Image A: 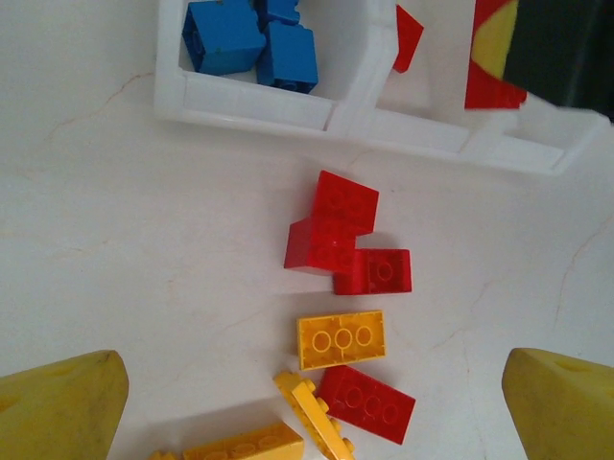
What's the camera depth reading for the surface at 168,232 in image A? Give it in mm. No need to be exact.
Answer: roughly 229 millimetres
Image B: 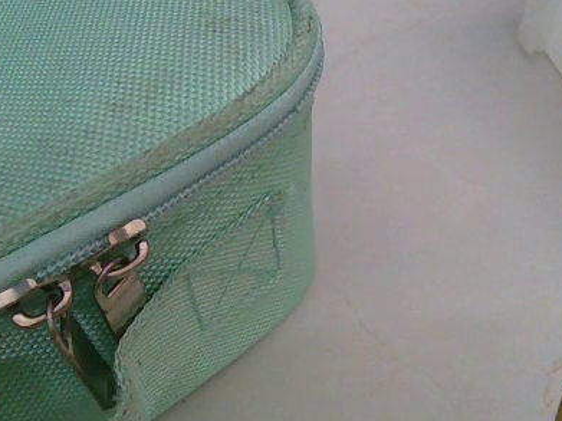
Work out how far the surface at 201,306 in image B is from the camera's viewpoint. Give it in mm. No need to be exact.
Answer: roughly 132 millimetres
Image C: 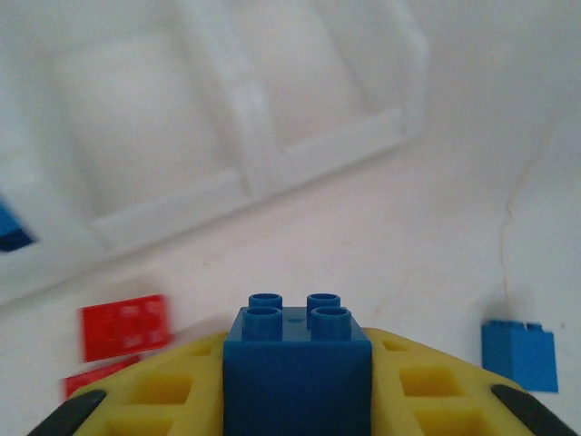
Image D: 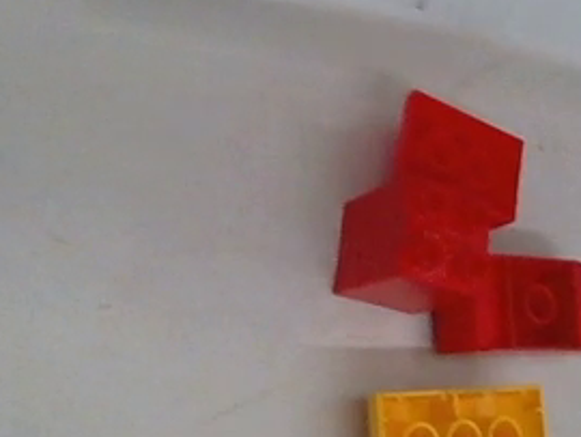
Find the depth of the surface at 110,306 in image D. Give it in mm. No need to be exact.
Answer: roughly 239 millimetres
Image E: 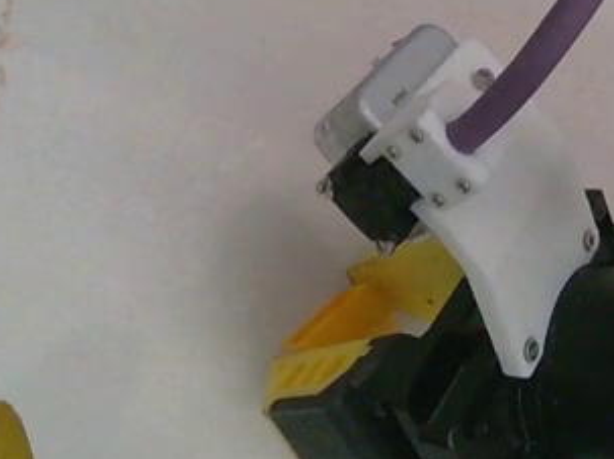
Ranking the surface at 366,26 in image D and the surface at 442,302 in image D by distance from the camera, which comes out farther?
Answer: the surface at 366,26 in image D
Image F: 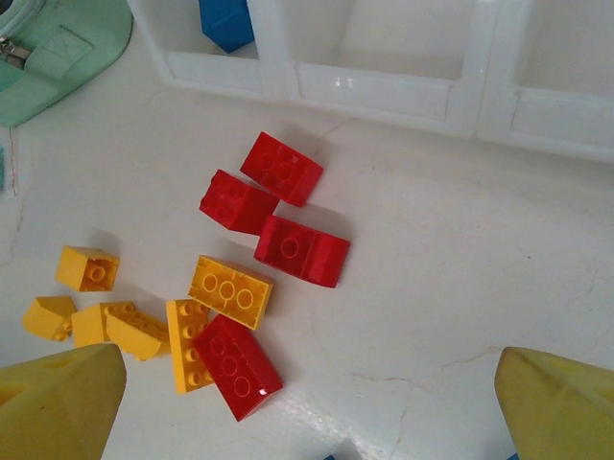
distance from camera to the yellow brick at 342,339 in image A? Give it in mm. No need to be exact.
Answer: roughly 246 millimetres
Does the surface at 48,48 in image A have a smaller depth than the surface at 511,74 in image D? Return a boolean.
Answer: true
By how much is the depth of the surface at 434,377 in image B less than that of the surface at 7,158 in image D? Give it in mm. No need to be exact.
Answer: 71 millimetres
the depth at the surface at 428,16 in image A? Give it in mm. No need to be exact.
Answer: roughly 342 millimetres
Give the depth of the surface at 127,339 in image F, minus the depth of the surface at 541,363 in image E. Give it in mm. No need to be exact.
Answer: 89 millimetres
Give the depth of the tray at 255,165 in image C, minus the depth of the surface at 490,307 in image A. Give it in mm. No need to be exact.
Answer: -117 millimetres
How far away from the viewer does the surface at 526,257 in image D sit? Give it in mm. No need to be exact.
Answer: roughly 283 millimetres
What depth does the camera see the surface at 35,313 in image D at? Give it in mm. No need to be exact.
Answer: roughly 229 millimetres
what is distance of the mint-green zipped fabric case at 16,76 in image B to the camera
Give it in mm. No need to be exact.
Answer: roughly 123 millimetres
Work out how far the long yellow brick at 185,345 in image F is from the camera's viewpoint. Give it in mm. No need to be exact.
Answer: roughly 262 millimetres
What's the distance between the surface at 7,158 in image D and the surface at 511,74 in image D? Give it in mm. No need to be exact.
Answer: roughly 195 millimetres
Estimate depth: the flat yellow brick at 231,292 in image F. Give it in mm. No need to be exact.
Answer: roughly 259 millimetres
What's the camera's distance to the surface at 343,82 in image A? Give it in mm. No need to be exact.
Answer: roughly 236 millimetres
